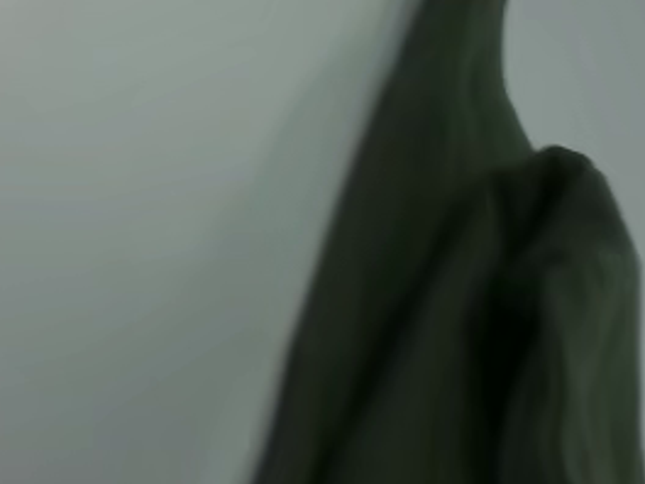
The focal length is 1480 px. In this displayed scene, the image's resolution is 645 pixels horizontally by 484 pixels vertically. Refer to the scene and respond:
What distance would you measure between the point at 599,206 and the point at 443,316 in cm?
4.7

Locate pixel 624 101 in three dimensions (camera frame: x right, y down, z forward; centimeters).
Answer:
(9.0, -4.2, 45.4)

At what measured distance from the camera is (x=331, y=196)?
0.767 feet

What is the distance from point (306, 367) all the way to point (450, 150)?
6.7 centimetres

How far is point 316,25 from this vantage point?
0.236m

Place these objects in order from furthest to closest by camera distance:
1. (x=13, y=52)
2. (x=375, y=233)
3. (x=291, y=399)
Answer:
(x=375, y=233)
(x=291, y=399)
(x=13, y=52)

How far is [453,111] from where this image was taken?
266mm

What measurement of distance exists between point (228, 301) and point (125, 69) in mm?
36

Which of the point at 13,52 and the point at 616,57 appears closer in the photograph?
the point at 13,52

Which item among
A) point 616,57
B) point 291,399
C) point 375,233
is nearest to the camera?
point 291,399

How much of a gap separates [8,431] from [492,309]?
0.364 ft

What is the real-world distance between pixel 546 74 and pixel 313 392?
0.579ft

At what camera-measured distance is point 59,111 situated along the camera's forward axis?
6.39 inches

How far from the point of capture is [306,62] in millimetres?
231

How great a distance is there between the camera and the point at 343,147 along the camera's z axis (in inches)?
9.53

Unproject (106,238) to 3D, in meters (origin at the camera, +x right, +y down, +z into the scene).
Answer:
(-0.025, 0.000, 0.168)

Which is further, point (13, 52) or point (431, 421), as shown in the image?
point (431, 421)

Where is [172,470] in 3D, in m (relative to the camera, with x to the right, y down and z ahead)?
(-0.018, 0.027, 0.177)

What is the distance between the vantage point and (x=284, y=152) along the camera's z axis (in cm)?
21.9

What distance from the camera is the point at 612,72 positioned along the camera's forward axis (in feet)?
1.454

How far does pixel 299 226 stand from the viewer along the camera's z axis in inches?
8.70

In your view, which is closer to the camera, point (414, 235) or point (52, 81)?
point (52, 81)
